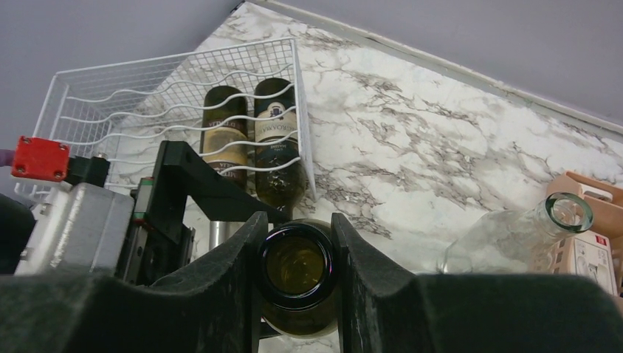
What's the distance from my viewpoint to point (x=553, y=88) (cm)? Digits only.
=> 53.5
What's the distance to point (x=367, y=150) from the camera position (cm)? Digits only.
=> 54.2
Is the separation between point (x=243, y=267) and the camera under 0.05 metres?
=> no
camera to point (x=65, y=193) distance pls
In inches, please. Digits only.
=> 5.6
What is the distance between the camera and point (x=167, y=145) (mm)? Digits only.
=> 218
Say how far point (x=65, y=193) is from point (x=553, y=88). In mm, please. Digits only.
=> 670
